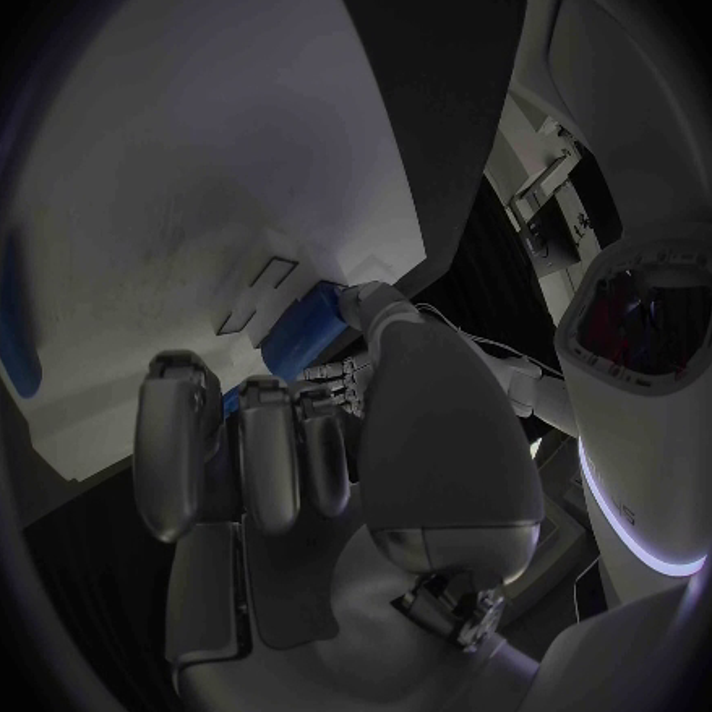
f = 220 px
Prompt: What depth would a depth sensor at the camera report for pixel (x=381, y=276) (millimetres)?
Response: about 257 millimeters

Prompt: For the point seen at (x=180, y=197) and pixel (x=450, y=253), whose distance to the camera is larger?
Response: pixel (x=450, y=253)

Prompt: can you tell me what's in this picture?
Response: it's a dim, wide-angle view past a robot hand's metal fingers, with a pale surface, some blue objects, and more of the robot's body on the right.

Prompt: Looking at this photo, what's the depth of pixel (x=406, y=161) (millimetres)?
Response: about 102 millimeters

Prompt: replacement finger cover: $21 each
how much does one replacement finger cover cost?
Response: one replacement finger cover costs $21.

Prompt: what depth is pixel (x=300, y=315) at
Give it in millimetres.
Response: about 128 millimeters

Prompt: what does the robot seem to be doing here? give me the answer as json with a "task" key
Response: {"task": "reaching for or handling a blue object by a pale surface"}

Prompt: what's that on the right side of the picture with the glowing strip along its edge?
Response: it looks like part of a robot's body, pale and smooth with a lit-up curved strip.

